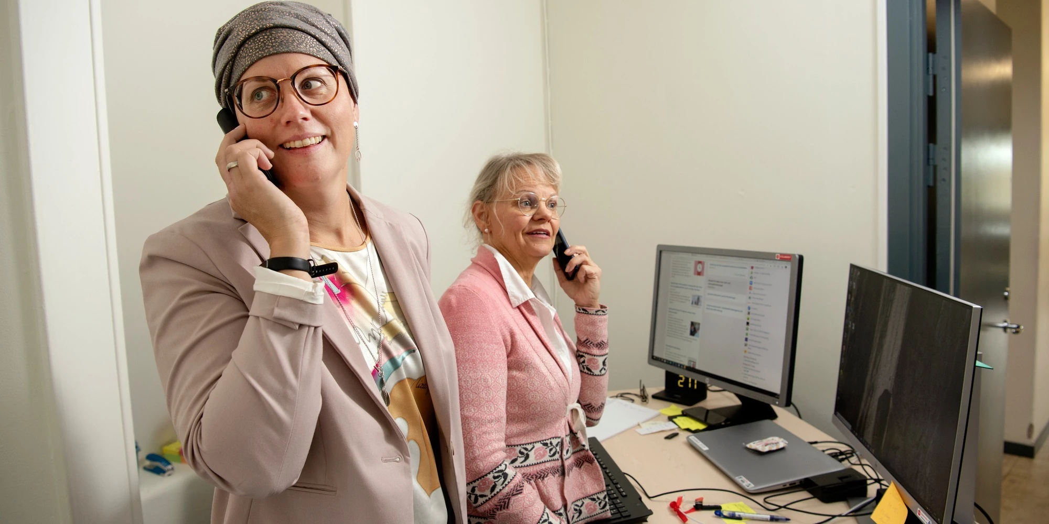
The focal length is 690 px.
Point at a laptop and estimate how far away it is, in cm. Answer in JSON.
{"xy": [759, 463], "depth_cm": 151.2}
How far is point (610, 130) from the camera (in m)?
2.375
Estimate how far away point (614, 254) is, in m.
2.405
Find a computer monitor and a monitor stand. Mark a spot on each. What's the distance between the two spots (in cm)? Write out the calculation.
Computer monitor: pixel (728, 325), depth ~ 173.9 cm
Monitor stand: pixel (732, 413), depth ~ 177.8 cm
Gap in the image plane ~ 23.0 cm
Depth gap = 177.8 - 173.9 = 3.9 cm
Straight-line distance = sqrt(gap in the image plane**2 + depth gap**2) = sqrt(23.0**2 + 3.9**2) = 23.3 cm
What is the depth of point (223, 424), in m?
0.822
